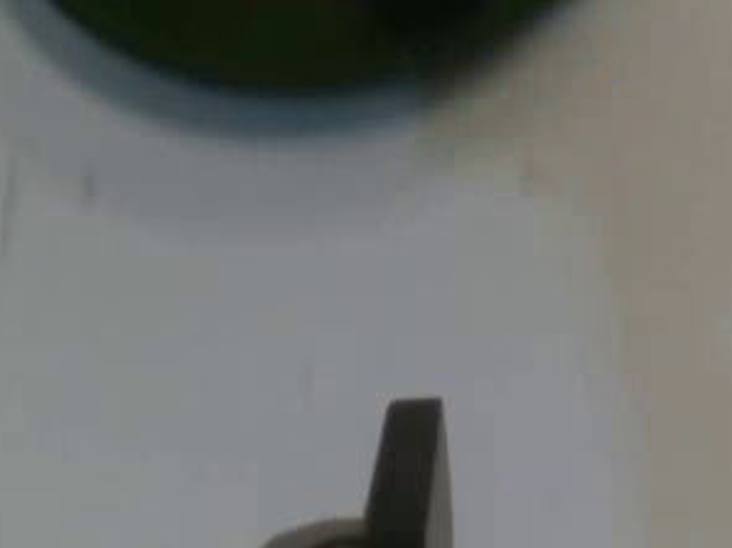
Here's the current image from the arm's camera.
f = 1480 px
From the viewpoint of this photo, pixel (111, 269) is 43.8 centimetres away.
The distance between the camera and pixel (141, 38) comes out to 43.0 centimetres.
Along the camera's viewing axis, pixel (492, 129) is 42.7 centimetres out.
